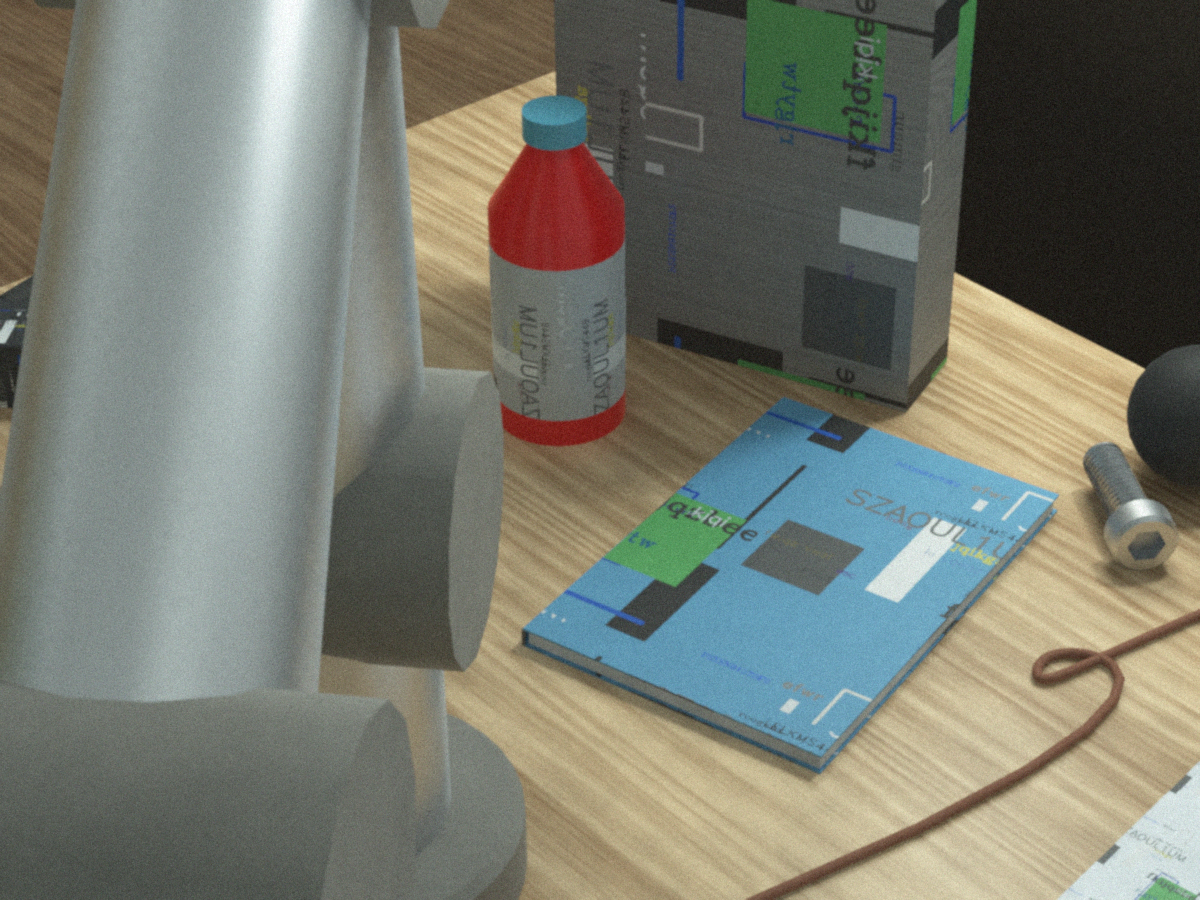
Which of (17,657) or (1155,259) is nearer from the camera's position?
(17,657)

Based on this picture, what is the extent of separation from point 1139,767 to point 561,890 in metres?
0.245

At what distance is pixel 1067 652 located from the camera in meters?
1.073

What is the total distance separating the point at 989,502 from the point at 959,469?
0.029m

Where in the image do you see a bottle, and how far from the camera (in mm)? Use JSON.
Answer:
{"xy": [557, 284], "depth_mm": 1161}

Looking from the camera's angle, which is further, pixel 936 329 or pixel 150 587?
pixel 936 329

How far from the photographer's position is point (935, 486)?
1.165 m

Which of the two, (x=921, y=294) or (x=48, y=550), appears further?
(x=921, y=294)

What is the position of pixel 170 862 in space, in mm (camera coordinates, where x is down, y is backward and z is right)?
(84, -507, -87)

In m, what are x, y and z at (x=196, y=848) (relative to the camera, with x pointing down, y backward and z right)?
(0.081, -0.508, -0.082)

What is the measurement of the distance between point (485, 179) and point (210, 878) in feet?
3.166

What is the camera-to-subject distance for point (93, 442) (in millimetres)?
573

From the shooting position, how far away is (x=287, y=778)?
1.694 ft

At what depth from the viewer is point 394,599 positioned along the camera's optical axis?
82.4 centimetres

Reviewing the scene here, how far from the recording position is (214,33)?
0.633 metres

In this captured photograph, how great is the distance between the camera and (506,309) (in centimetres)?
118.1

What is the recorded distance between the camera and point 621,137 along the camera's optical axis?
1233mm

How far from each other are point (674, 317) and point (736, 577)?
0.209 metres
